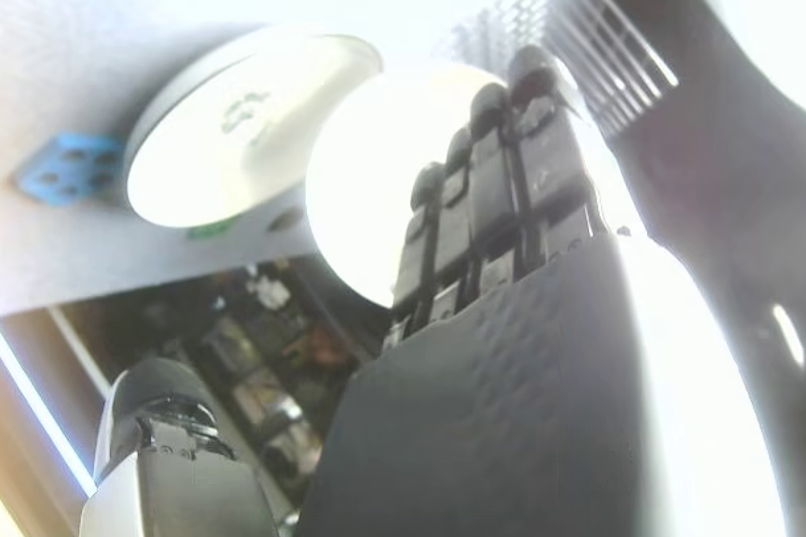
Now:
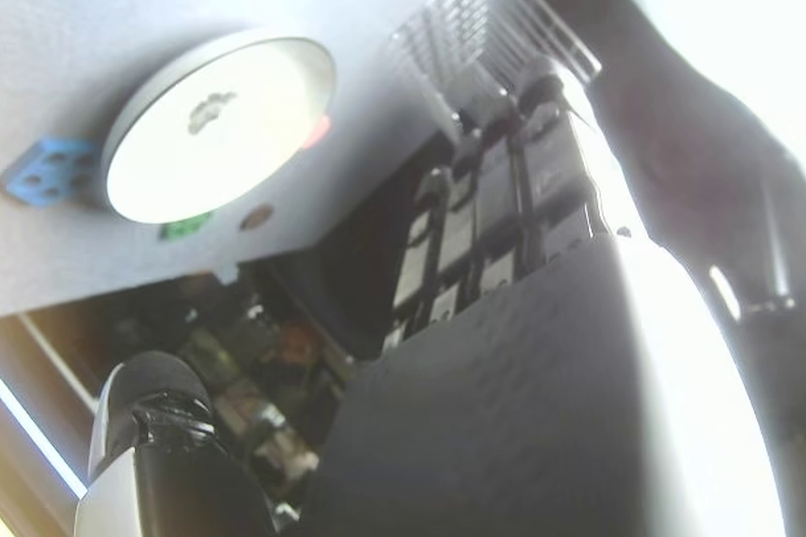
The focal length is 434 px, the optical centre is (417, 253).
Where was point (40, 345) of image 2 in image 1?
[63, 334]
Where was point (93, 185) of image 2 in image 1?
[114, 185]
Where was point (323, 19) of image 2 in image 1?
[373, 15]
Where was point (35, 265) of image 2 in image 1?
[52, 262]
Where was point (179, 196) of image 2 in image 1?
[206, 199]
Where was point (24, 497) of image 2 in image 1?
[33, 492]
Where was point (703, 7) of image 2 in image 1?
[793, 20]
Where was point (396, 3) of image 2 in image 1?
[452, 1]
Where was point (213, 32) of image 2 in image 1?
[253, 24]
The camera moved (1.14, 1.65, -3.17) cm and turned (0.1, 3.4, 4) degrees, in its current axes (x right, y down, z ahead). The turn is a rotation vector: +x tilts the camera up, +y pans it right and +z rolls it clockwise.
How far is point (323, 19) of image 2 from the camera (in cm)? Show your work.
In image 1: (373, 15)
Lens distortion: small
Without the rotation = (373, 15) rotated by (-0.1, -3.4, -4) degrees = (330, 18)
Shift in x = 330 - 323 = 7 px, too small to triangulate
Depth by eye ≈ 32.1 cm
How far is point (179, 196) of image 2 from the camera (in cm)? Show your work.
In image 1: (206, 199)
Lens distortion: small
Without the rotation = (206, 199) rotated by (-0.1, -3.4, -4) degrees = (170, 214)
Shift in y = 214 - 196 = 18 px
Pixels from centre = 214 - 253 = -39 px
Depth = (focal length × move down - pixels from centre × move ahead) / shift = (434 × 1.65 - (-39) × (-3.17)) / 18 = (716.1 - 123.63) / 18 = 592.47 / 18 = 32.9 cm
